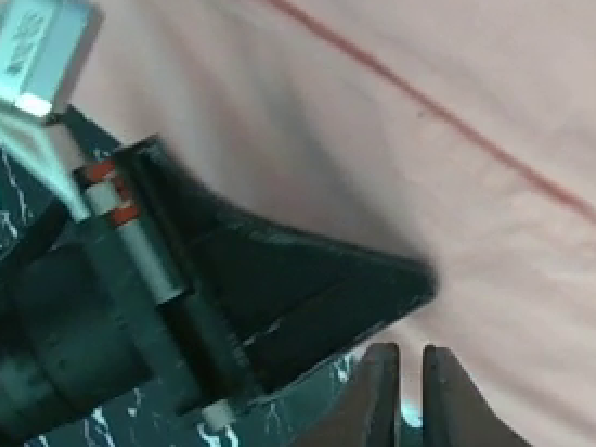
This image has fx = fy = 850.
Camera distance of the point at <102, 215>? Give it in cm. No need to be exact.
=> 27 cm
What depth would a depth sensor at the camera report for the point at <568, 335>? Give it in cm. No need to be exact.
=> 30 cm
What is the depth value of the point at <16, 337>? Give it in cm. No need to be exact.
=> 28 cm
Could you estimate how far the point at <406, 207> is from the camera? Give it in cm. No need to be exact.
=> 34 cm
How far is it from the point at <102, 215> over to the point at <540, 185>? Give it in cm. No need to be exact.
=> 15 cm
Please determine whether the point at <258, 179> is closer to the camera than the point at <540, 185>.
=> no
